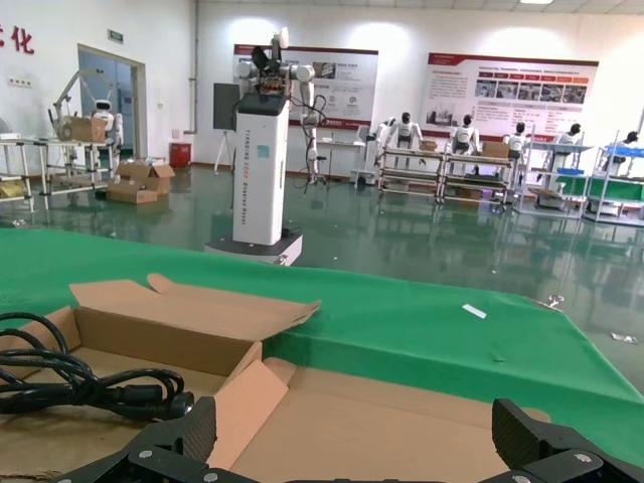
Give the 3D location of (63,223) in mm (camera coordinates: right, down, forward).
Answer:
(-2457, -189, 3686)

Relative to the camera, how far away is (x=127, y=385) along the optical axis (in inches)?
14.93

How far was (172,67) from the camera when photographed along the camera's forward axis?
21.359 feet

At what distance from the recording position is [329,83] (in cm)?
643.0

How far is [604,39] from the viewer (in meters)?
5.71

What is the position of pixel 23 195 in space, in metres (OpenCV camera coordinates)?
(-3.088, -0.496, 4.005)

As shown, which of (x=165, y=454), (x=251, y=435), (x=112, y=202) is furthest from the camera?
(x=112, y=202)

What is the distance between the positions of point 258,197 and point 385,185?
4.03m

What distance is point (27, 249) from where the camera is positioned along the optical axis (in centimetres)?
79.9

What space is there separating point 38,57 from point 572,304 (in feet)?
20.15

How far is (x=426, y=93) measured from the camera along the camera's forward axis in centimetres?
631.5

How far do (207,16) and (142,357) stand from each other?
24.660ft

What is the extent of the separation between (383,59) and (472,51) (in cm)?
135.6

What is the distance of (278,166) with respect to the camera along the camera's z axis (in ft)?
8.30

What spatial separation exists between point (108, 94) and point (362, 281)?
20.242 ft

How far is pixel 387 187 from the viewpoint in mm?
6311

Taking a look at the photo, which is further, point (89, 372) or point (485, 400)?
point (485, 400)

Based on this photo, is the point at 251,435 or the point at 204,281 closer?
the point at 251,435

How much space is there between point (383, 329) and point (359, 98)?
6.38m

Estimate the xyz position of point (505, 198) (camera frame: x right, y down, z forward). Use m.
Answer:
(2.707, -0.675, 5.857)

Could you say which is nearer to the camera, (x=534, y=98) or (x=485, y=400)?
(x=485, y=400)

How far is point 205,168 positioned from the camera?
7064 mm

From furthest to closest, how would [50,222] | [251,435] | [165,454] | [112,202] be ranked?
1. [112,202]
2. [50,222]
3. [251,435]
4. [165,454]
